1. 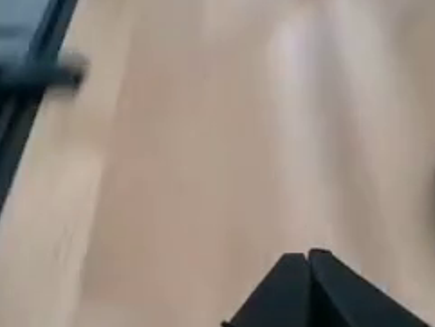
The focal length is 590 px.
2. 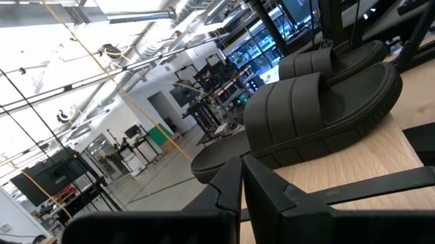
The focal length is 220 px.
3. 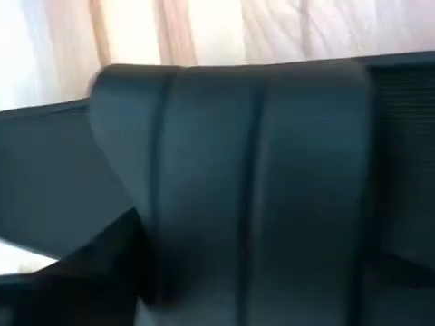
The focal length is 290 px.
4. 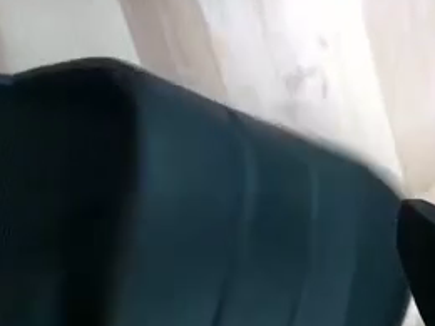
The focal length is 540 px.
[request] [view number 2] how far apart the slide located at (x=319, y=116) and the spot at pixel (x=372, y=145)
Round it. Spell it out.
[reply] four centimetres
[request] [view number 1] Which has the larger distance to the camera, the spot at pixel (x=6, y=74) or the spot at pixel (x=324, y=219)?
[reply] the spot at pixel (x=6, y=74)
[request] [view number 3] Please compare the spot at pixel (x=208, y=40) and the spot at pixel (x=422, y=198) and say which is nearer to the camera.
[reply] the spot at pixel (x=422, y=198)
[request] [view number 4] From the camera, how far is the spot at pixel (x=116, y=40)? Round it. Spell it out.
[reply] sixteen centimetres
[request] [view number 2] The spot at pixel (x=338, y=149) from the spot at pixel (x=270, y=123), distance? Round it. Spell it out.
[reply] five centimetres
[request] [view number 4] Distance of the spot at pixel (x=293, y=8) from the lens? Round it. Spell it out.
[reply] nineteen centimetres
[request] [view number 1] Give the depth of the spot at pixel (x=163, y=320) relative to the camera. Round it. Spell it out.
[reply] twenty-four centimetres
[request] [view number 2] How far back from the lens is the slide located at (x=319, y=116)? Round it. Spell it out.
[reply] seventeen centimetres
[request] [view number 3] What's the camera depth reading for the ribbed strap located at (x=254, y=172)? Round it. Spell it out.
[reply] seven centimetres
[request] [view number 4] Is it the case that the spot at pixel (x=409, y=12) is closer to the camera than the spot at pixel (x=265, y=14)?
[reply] no
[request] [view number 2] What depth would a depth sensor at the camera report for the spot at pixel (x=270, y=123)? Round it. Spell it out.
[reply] nineteen centimetres
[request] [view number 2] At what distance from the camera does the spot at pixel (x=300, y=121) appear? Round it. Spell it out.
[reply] seventeen centimetres
